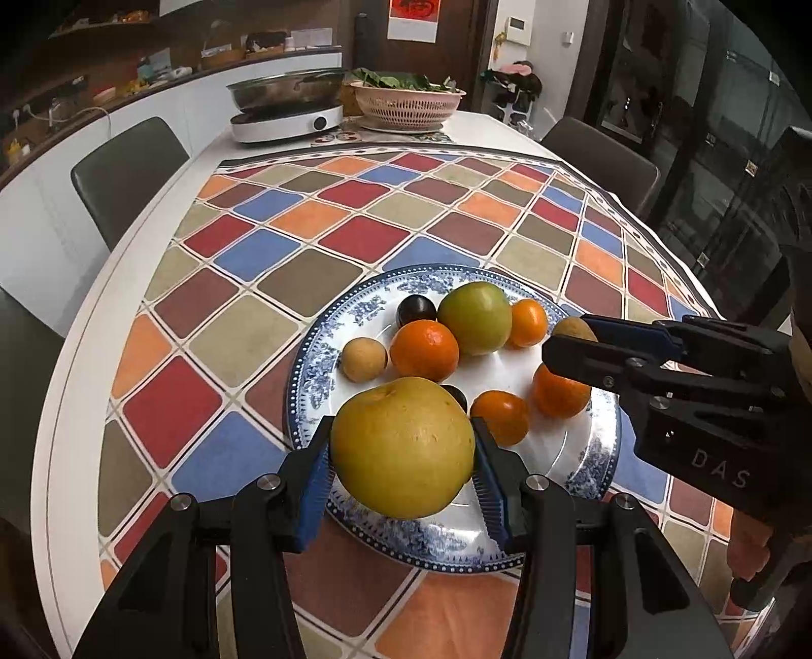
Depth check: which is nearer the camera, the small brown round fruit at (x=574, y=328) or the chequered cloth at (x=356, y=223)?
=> the small brown round fruit
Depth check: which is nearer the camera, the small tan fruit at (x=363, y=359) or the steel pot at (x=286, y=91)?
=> the small tan fruit
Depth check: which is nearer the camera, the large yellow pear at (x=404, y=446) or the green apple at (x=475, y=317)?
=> the large yellow pear
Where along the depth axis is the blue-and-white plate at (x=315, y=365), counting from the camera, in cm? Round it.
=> 18 cm
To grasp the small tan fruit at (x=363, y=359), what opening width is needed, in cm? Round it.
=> 3 cm
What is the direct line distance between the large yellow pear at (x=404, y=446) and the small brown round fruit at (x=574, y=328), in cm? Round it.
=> 10 cm
